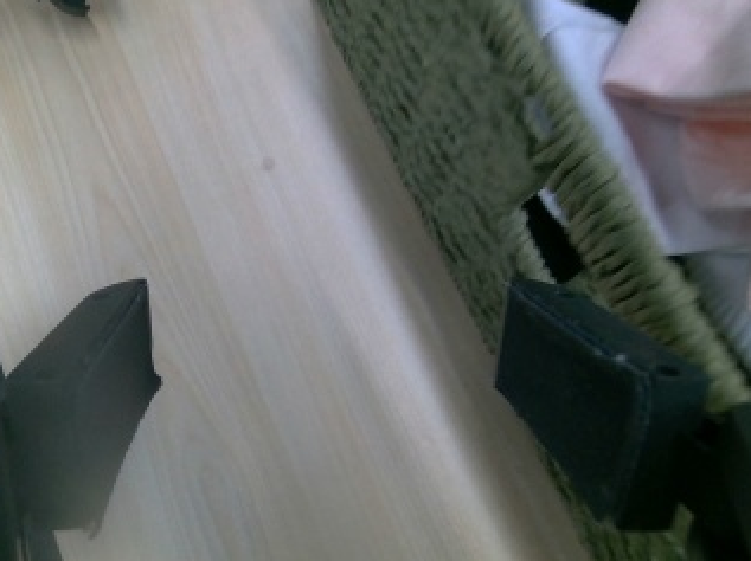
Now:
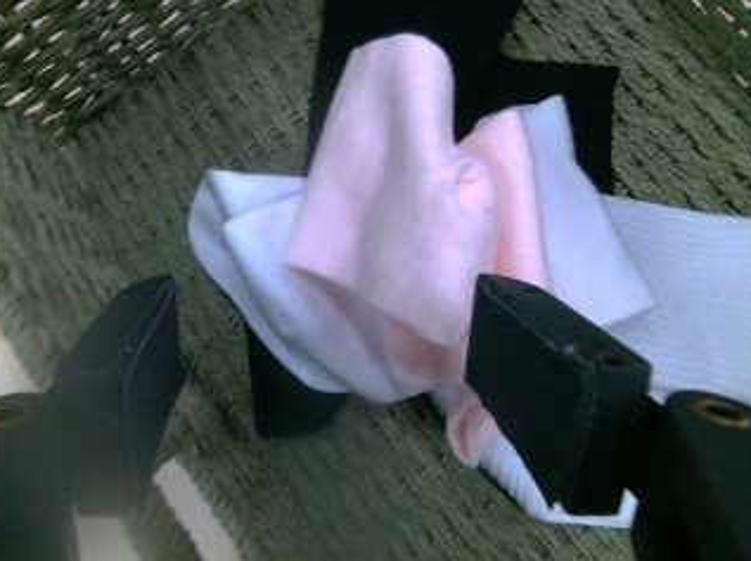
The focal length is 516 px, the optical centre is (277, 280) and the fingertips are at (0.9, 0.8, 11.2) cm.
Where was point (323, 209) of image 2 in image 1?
[661, 31]
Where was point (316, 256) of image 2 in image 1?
[646, 75]
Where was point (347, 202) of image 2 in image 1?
[696, 23]
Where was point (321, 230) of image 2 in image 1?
[657, 50]
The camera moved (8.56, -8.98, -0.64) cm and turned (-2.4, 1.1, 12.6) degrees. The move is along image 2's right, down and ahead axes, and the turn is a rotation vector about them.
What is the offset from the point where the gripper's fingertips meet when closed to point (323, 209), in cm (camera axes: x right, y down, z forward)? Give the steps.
Same point in image 1: (661, 31)
Lens distortion: small
Corrected for the turn = (661, 31) rotated by (2.4, -1.1, -12.6) degrees = (589, -71)
Parallax in y = -71 - 209 = -280 px
Pixels from centre = -71 - 280 = -351 px
Depth = (focal length * move down - pixels from centre * move ahead) / parallax = (516 * (-8.98) - (-351) * (-0.64)) / (-280) = (-4633.68 - 224.64) / (-280) = -4858.32 / (-280) = 17.4 cm
Right of the camera = (x - centre x) * depth / focal length = (323 - 277) * 17.4 / 516 = 1.6 cm
Down from the camera = (y - centre y) * depth / focal length = (209 - 280) * 17.4 / 516 = -2.4 cm
From the fingertips = (right, down, depth) - fingertips = (1.6, -2.4, 17.4) - (0.9, 0.8, 11.2) = (0.7, -3.2, 6.2) cm
Between the fingers? no
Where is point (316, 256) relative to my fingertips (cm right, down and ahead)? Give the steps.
Same point in image 1: (646, 75)
Lens distortion: small
Corrected for the turn = (646, 75) rotated by (2.4, -1.1, -12.6) degrees = (583, -23)
Parallax in y = -23 - 256 = -279 px
Pixels from centre = -23 - 280 = -303 px
Depth = (focal length * move down - pixels from centre * move ahead) / parallax = (516 * (-8.98) - (-303) * (-0.64)) / (-279) = (-4633.68 - 193.92) / (-279) = -4827.6 / (-279) = 17.3 cm
Right of the camera = (x - centre x) * depth / focal length = (316 - 277) * 17.3 / 516 = 1.3 cm
Down from the camera = (y - centre y) * depth / focal length = (256 - 280) * 17.3 / 516 = -0.8 cm
From the fingertips = (right, down, depth) - fingertips = (1.3, -0.8, 17.3) - (0.9, 0.8, 11.2) = (0.4, -1.6, 6.1) cm
Between the fingers? no
